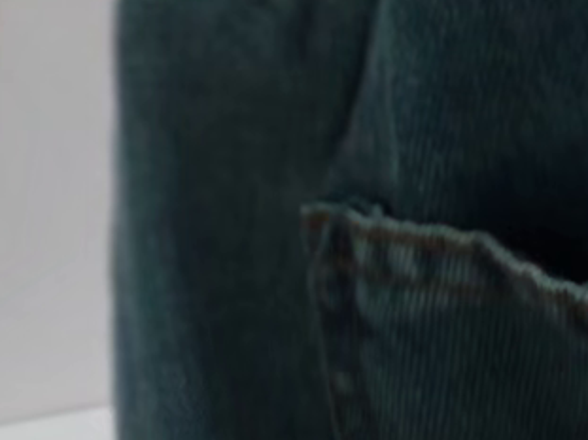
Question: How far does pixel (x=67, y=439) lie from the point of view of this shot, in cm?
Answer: Maybe 46.4 cm.

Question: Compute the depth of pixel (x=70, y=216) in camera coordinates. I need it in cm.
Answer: Its depth is about 43.6 cm.

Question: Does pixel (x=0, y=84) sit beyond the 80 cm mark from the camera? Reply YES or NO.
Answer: NO

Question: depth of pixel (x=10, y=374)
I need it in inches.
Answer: It's roughly 17.4 in from the lens.

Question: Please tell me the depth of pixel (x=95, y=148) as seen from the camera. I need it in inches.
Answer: Estimated at 17.1 in.

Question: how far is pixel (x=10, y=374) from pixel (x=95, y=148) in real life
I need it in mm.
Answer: Around 93 mm, point to point.

